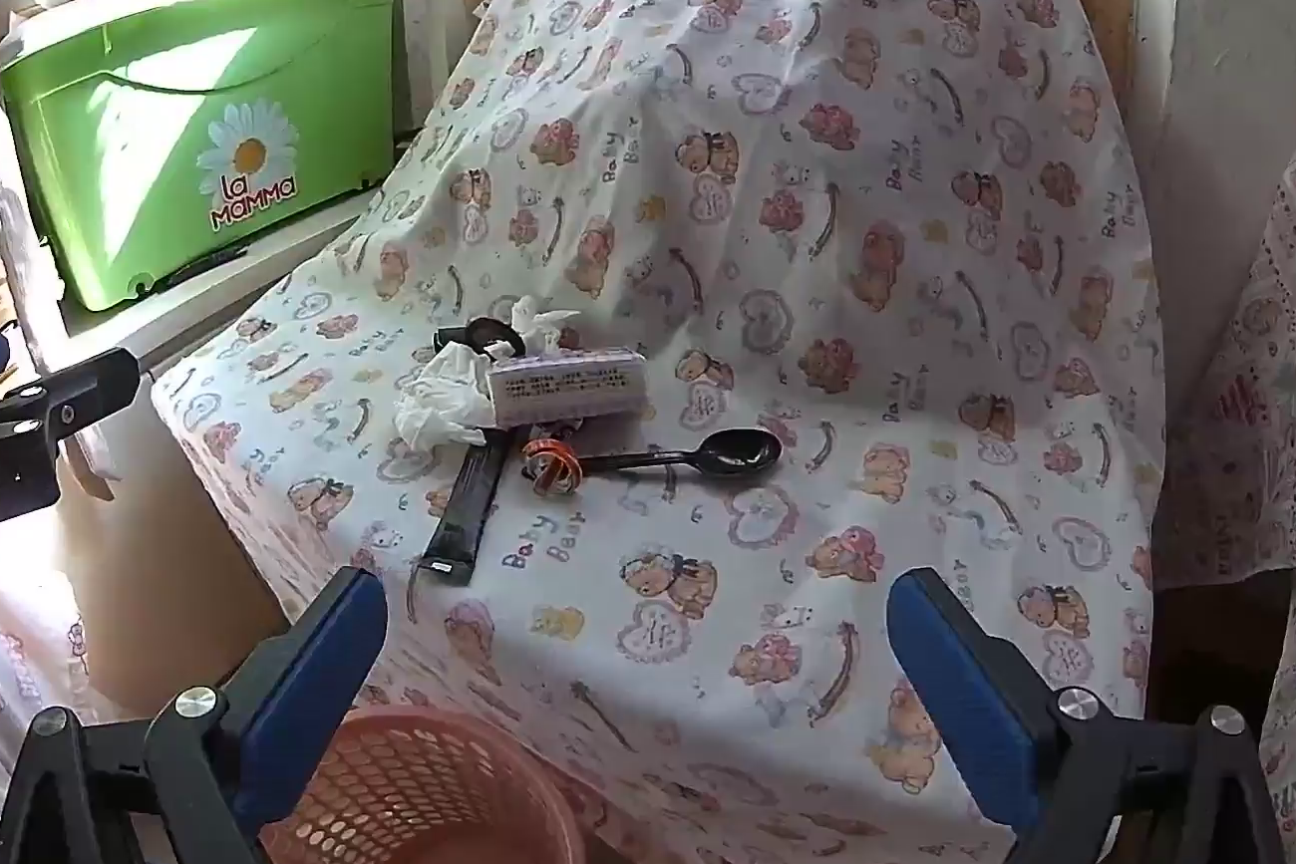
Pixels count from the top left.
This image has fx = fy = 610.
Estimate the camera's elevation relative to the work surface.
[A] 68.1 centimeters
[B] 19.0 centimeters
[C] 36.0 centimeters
B
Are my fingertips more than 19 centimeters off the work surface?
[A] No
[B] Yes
A
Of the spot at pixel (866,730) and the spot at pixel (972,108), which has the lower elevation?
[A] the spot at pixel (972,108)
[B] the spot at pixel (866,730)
B
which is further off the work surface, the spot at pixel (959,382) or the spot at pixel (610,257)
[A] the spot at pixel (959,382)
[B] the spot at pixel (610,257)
B
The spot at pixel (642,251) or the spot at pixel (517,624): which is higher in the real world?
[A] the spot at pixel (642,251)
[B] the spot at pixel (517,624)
A
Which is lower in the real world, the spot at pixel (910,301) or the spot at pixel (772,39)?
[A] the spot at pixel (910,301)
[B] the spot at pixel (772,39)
A
